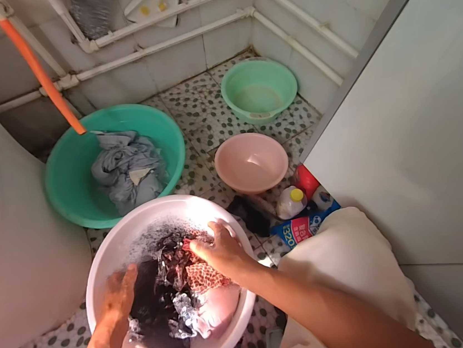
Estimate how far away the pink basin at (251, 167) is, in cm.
88.8
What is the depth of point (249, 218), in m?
0.826
